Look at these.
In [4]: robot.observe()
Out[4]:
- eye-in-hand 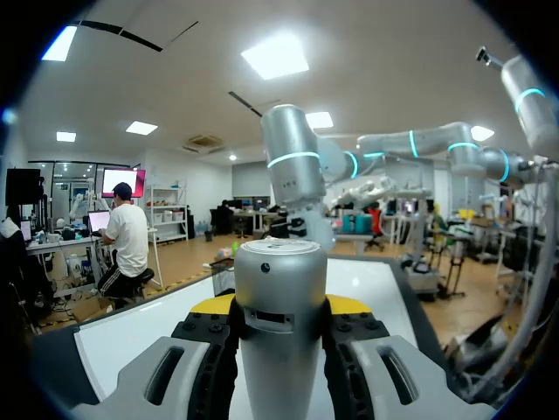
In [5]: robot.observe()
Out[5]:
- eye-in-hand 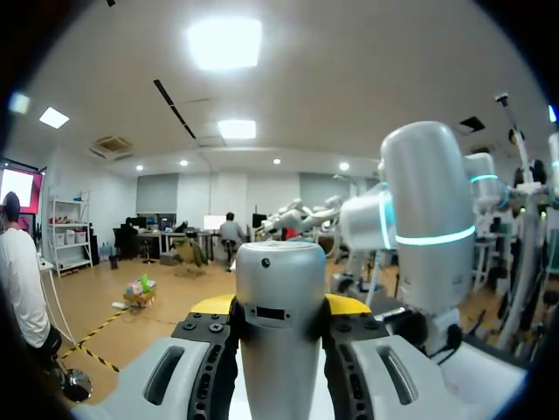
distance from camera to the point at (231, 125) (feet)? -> 8.8 ft from the camera.
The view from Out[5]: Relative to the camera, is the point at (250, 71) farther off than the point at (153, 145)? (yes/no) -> no
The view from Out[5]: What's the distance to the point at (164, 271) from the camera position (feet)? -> Around 10.5 ft.
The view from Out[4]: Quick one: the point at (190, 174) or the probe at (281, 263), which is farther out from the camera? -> The point at (190, 174) is deeper.
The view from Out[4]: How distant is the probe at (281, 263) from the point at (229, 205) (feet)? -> ~20.6 ft
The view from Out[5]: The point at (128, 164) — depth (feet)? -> Close to 11.0 ft.
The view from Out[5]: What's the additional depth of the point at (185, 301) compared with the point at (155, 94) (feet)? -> I'd say 1.8 ft.
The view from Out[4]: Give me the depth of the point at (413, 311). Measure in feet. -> I'd estimate 1.1 ft.
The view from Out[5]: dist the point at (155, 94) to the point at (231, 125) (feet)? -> The distance is about 4.6 ft.
